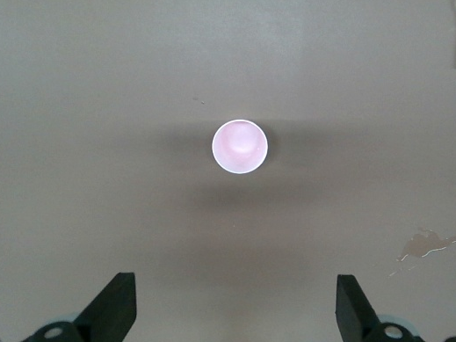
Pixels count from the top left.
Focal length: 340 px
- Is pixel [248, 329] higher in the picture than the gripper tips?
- No.
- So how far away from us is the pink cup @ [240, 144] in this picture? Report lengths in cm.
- 54.6 centimetres.
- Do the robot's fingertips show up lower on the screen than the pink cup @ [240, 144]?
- Yes.
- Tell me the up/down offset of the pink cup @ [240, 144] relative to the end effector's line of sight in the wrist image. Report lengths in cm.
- Up by 4.2 centimetres.
